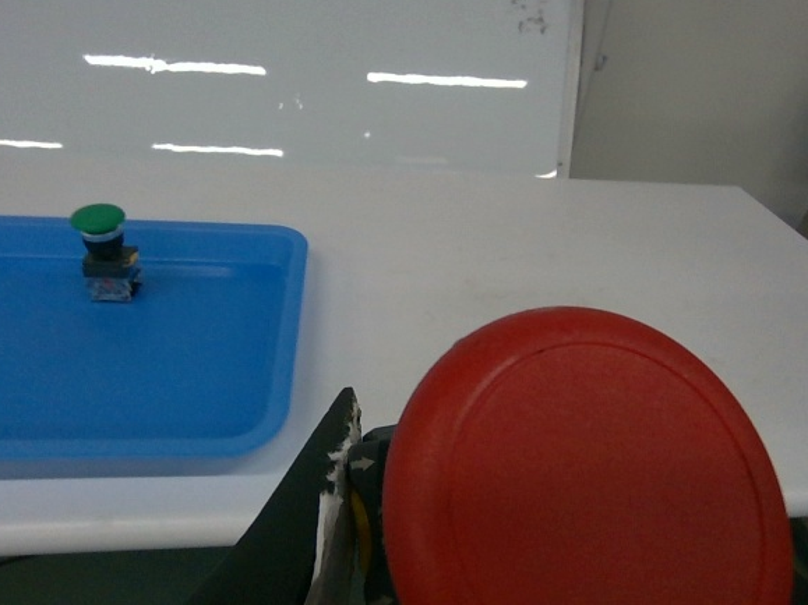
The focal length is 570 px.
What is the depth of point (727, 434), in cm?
6.5
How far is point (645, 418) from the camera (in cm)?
6.5
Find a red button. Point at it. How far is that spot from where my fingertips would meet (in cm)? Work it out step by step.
Where the fingertips would meet: pixel (469, 412), depth ≈ 10.0 cm
Red button: pixel (588, 466), depth ≈ 6.0 cm
Forward = object depth − fingertip depth = 6.0 − 10.0 = -4.0 cm
Right of the fingertips ≈ 0.9 cm
Down from the fingertips ≈ -0.3 cm
Straight-line distance = √(forward² + right² + down²) = √((-4.0)² + 0.9² + (-0.3)²) = 4.1 cm
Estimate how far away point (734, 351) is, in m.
0.51
